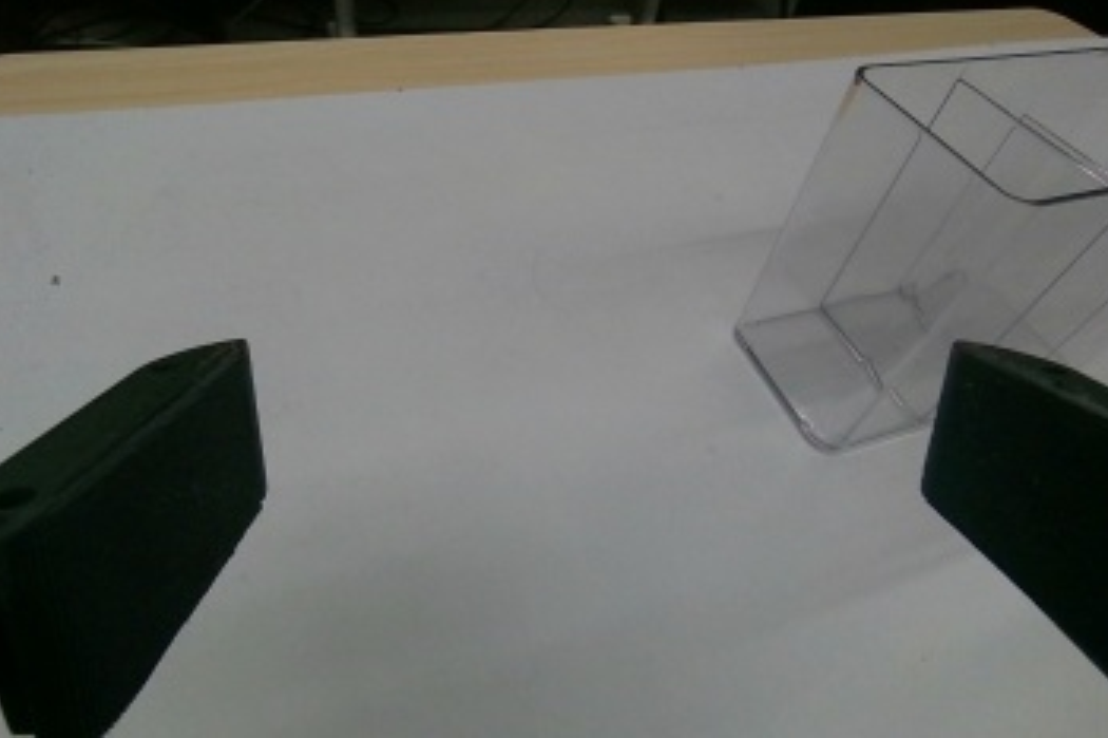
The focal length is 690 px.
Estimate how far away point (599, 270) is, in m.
0.271
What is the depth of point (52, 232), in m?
0.247
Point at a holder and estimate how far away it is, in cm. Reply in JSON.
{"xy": [967, 245], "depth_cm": 16.5}
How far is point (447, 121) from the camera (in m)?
0.325
